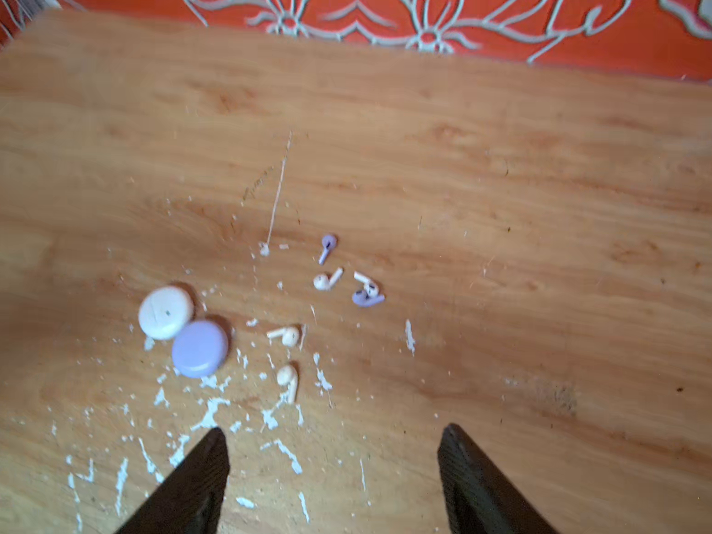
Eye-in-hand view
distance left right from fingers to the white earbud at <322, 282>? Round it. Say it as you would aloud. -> left one centimetre
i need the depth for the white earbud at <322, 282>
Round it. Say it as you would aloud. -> thirty-one centimetres
